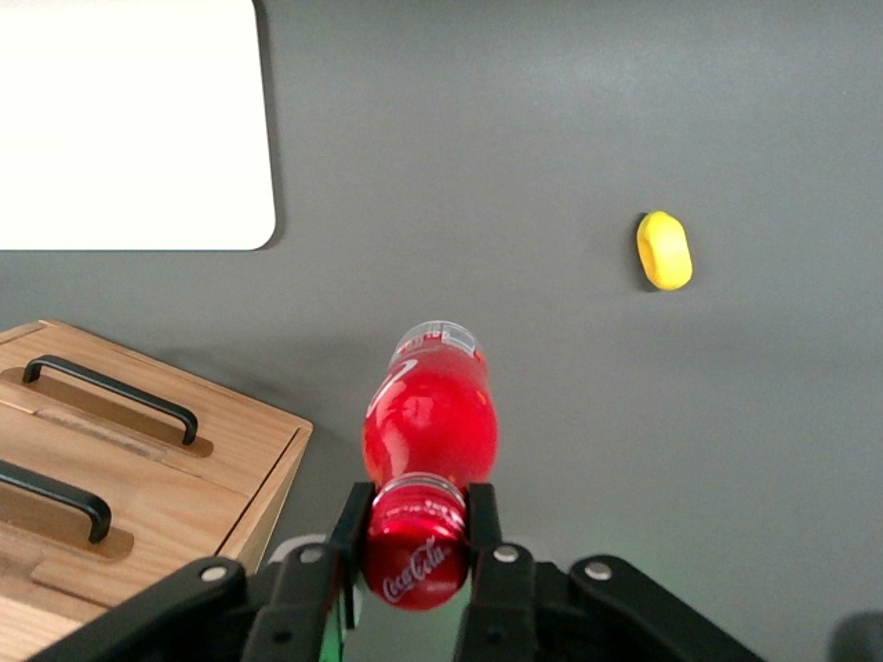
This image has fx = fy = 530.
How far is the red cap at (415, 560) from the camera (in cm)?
12.8
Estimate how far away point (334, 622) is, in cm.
10.5
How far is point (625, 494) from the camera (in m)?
0.69
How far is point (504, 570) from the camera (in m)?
0.10
